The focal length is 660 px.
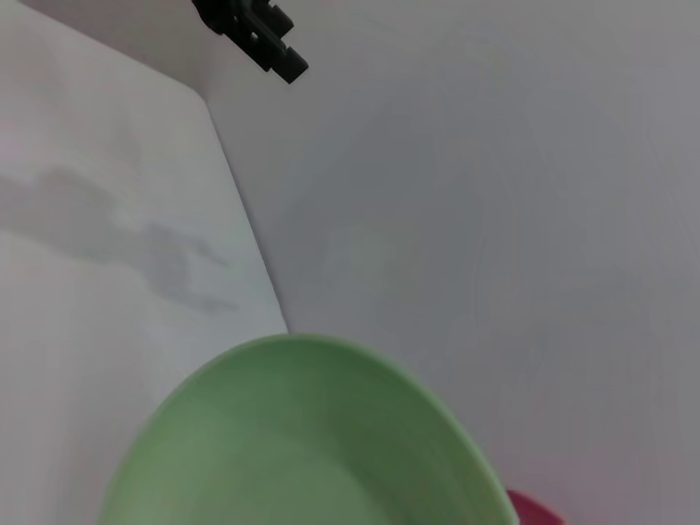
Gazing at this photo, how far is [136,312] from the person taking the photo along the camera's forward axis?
523 millimetres

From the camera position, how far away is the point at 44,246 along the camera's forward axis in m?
0.499

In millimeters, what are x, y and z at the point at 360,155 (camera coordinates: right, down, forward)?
(3, -109, 665)

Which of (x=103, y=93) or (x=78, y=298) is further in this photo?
(x=103, y=93)

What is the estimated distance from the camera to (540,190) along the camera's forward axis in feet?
1.699

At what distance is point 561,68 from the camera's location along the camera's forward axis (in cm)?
52.5

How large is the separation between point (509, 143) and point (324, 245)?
0.221 m

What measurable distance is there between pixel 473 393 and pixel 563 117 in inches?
8.91

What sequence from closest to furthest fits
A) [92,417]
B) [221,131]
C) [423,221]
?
1. [92,417]
2. [423,221]
3. [221,131]

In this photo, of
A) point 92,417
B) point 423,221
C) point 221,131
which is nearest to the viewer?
point 92,417

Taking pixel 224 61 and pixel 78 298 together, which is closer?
pixel 78 298

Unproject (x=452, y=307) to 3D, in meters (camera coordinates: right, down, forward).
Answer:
(0.079, 0.037, 0.554)

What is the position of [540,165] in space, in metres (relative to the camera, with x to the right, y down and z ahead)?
(0.144, -0.077, 0.522)

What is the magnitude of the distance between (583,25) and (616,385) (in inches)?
10.83

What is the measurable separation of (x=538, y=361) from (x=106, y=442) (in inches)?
12.00

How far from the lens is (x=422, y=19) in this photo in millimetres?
640

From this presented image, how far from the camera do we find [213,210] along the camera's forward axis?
71.7 centimetres

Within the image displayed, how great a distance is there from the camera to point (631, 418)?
441mm

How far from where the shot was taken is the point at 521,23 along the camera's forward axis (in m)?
0.559

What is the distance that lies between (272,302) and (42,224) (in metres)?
0.242

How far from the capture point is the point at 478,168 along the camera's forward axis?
22.16 inches

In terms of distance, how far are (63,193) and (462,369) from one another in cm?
35.9

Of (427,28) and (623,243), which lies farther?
(427,28)
